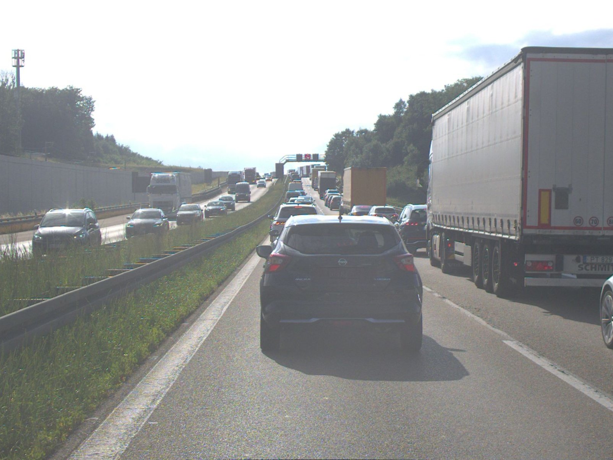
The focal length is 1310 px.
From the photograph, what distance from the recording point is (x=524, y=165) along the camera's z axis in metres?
20.8

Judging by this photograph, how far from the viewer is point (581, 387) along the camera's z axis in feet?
37.8

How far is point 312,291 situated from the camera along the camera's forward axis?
44.2 ft

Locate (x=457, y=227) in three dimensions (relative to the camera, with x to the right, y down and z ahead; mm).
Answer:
(3520, -62, 30636)

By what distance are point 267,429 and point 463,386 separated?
285cm

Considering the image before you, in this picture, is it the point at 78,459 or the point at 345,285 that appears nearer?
the point at 78,459

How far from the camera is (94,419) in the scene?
960 centimetres

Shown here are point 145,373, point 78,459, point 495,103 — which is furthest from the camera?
point 495,103

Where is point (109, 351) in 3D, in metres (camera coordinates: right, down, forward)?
(-1.81, 1.11, 12.11)

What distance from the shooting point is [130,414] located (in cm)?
982

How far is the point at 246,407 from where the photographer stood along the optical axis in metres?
10.2

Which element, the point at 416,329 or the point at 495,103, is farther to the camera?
the point at 495,103

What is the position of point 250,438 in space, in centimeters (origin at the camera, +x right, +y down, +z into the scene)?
(-38, 139, 878)

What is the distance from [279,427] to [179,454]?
119cm

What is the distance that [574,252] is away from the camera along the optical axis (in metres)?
23.4

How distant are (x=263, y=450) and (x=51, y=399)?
1.62 m

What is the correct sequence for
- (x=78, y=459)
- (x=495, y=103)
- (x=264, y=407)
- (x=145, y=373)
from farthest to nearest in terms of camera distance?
(x=495, y=103) > (x=145, y=373) > (x=264, y=407) > (x=78, y=459)

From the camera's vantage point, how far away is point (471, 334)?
1617cm

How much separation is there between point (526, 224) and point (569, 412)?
34.7ft

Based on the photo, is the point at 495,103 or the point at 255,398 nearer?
the point at 255,398

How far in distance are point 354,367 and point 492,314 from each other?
6659 mm

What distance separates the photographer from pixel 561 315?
19.4 meters

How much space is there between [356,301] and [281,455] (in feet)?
17.2
